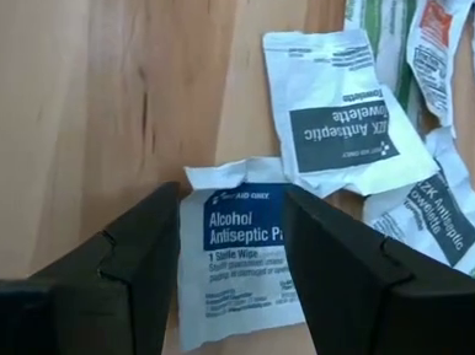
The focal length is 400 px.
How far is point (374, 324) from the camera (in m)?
0.062
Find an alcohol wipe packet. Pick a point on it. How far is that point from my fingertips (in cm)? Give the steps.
Where the fingertips would meet: pixel (235, 209), depth ≈ 11.0 cm
Alcohol wipe packet: pixel (235, 247), depth ≈ 10.7 cm
Forward = object depth − fingertip depth = 10.7 − 11.0 = -0.3 cm
Right of the fingertips ≈ 0.0 cm
Down from the fingertips ≈ 1.0 cm
Total distance = √(forward² + right² + down²) = √((-0.3)² + 0.0² + 1.0²) = 1.0 cm
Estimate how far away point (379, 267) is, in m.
0.063
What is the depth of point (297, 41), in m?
0.123
